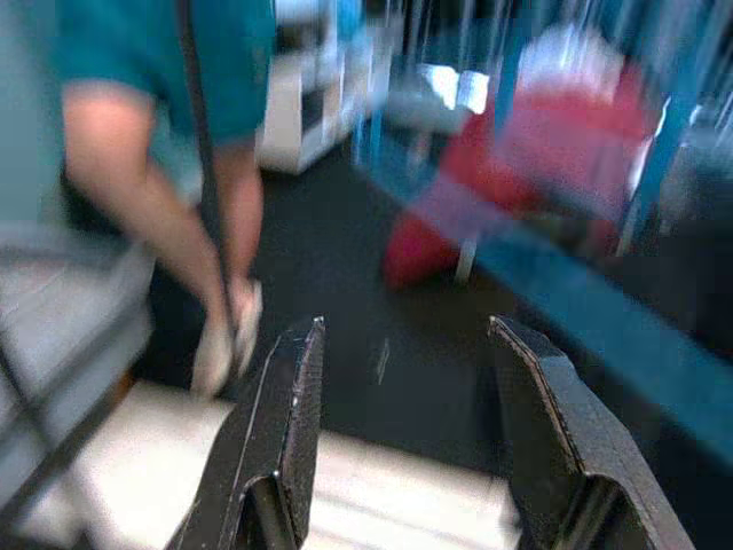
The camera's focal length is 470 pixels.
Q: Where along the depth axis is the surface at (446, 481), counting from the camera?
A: 35.5 inches.
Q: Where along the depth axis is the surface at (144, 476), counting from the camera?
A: 33.8 inches.
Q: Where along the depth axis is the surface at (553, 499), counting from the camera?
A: 2.9 inches.
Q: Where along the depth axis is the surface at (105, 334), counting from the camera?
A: 33.0 inches.
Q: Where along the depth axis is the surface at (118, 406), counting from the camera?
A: 38.3 inches.
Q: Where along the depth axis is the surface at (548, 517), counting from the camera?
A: 2.9 inches.
